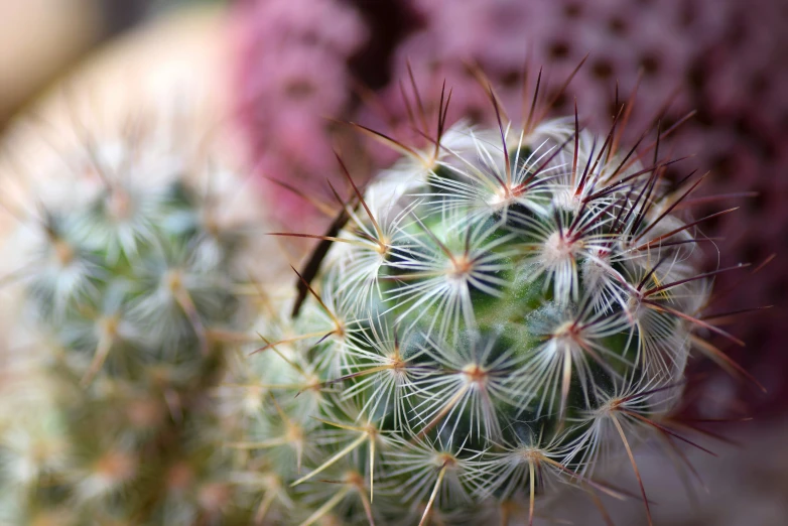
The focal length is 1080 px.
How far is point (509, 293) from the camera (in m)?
0.08
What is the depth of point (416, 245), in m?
0.09
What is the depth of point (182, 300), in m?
0.11
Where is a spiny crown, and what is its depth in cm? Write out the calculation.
Location: (486, 326)
Endpoints: (268, 492), (687, 177)
Size in the image = sqrt((687 - 268)^2 + (492 - 177)^2) = 524 px
Actual size: about 4.2 cm
Depth = focal length * actual size / size in the image = 1080 * 4.2 / 524 = 8.7 cm
